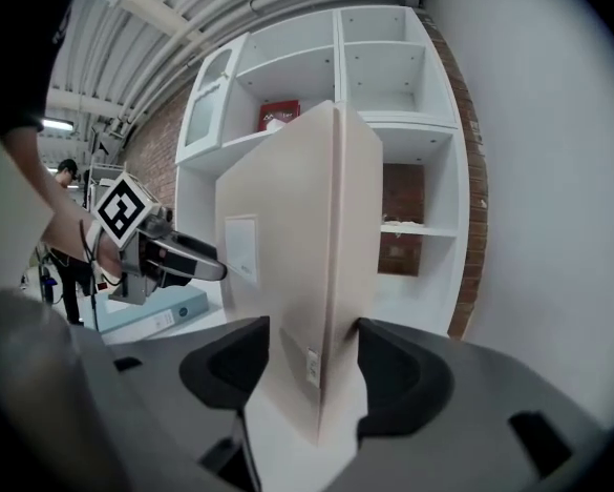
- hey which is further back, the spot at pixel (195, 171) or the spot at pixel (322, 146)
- the spot at pixel (195, 171)
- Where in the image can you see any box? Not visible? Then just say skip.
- (300, 247)
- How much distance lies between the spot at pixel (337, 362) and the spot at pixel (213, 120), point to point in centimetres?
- 71.8 cm
